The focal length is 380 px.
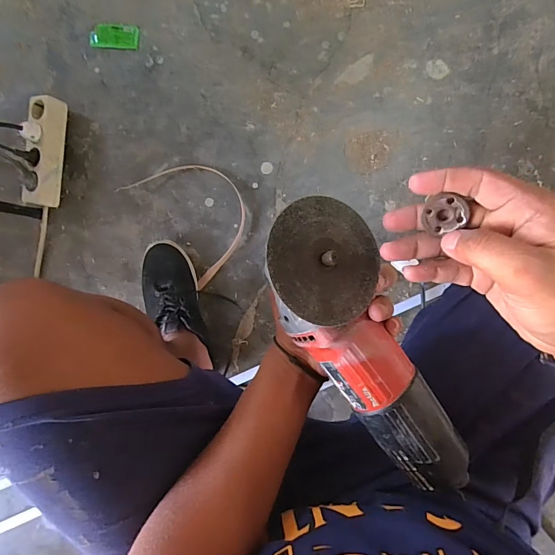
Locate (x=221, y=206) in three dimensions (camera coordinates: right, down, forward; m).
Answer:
(-0.105, -0.134, 0.706)

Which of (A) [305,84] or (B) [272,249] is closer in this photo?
(B) [272,249]

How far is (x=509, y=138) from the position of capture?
65.5 centimetres

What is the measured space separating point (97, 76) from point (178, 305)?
467 mm

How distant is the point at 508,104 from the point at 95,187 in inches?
30.36

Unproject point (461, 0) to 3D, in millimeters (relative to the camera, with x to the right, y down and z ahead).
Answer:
(322, -486, 657)

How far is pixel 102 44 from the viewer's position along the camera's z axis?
27.96 inches

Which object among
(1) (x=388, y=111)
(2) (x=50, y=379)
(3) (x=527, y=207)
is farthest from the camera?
(1) (x=388, y=111)

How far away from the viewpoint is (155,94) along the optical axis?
0.710m

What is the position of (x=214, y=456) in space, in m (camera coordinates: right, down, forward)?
(-0.051, 0.144, 0.302)

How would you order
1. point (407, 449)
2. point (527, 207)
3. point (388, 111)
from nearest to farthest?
1. point (527, 207)
2. point (407, 449)
3. point (388, 111)

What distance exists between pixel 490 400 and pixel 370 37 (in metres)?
0.633

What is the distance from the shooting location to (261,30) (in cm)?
68.8

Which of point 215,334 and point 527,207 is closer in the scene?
point 527,207

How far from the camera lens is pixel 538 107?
2.137 ft

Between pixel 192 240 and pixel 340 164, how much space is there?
1.014 feet

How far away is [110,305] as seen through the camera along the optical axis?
351 millimetres

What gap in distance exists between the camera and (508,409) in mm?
367

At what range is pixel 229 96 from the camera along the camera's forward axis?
0.699m

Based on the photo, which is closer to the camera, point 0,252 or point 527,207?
point 527,207

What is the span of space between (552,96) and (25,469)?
880 mm

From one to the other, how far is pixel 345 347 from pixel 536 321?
122 millimetres

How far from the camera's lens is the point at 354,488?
0.351 meters
